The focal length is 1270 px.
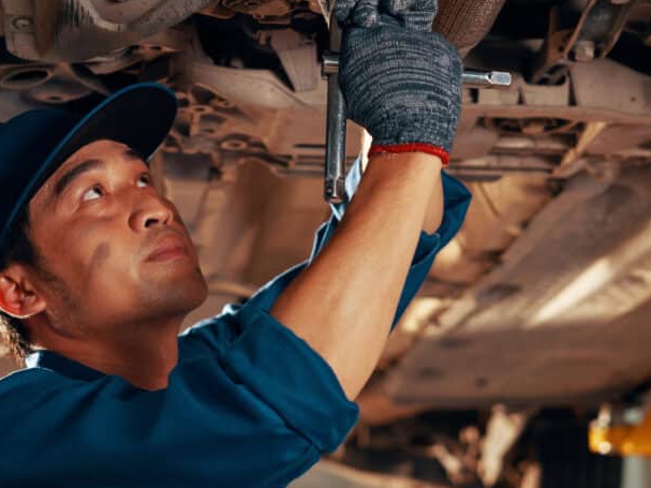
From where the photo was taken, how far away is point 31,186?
1.80 meters

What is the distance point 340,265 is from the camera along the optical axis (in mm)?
1443

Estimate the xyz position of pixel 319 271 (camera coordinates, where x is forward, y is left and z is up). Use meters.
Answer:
(1.44, 0.01, -0.03)

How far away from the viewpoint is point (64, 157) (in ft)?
6.09

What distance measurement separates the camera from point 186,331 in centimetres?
199

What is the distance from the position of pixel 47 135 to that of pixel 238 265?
1888 millimetres

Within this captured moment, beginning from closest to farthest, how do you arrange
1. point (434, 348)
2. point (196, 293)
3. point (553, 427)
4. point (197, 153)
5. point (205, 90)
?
point (196, 293) < point (205, 90) < point (197, 153) < point (434, 348) < point (553, 427)

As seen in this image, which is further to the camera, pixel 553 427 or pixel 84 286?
pixel 553 427

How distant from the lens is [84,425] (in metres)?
1.39

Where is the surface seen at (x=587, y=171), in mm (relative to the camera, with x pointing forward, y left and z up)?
(3102, -641, 179)

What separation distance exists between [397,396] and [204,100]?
97.9 inches

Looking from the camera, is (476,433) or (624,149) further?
(476,433)

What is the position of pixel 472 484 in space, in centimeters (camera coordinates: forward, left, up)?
(606, -70, -114)

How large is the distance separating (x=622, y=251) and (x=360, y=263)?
7.65ft

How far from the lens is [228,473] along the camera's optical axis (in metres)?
1.38

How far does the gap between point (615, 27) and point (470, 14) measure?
0.96 ft

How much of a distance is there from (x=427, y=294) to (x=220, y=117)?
1.43m

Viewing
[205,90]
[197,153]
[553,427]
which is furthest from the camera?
[553,427]

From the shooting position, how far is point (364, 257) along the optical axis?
4.75 ft

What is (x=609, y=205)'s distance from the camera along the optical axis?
3.41m

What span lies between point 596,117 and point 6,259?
132 cm

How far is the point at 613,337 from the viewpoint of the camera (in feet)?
14.1

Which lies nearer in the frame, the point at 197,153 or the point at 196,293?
the point at 196,293
